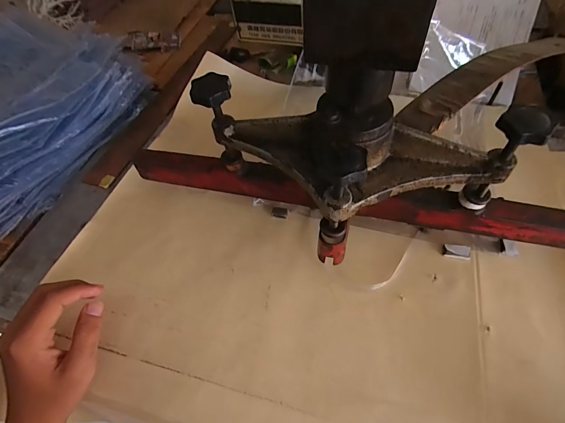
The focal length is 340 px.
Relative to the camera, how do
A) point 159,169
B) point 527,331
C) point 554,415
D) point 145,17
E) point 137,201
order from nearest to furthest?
point 554,415 < point 527,331 < point 159,169 < point 137,201 < point 145,17

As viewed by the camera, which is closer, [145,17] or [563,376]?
[563,376]

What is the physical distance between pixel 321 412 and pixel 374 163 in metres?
0.213

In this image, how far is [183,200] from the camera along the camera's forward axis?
1.437 ft

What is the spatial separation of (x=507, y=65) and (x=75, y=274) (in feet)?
1.692

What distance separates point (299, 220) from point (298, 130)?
138 mm

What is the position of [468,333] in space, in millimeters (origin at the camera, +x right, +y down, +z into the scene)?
(172, 113, 311)

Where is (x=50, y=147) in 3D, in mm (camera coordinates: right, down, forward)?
(-305, -84, 441)

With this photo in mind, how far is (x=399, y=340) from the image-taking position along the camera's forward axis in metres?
0.310

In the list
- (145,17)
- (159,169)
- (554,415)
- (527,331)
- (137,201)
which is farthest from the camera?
(145,17)

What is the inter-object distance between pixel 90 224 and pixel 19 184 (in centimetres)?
9.7

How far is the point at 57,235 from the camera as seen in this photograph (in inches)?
16.29

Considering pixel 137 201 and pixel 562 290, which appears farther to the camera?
pixel 137 201

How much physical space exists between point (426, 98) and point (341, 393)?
11.88 inches

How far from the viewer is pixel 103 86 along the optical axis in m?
0.475

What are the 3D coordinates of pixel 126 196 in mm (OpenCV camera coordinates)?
(-207, -19, 444)

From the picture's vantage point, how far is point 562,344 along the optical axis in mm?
302

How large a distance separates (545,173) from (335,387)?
373 mm

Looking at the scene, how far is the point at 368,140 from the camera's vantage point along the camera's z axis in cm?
25.2

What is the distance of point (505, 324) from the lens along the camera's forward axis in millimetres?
315

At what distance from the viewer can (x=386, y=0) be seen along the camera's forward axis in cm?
17.6

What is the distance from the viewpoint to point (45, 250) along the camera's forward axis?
40.3 centimetres

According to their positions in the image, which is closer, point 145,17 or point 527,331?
point 527,331
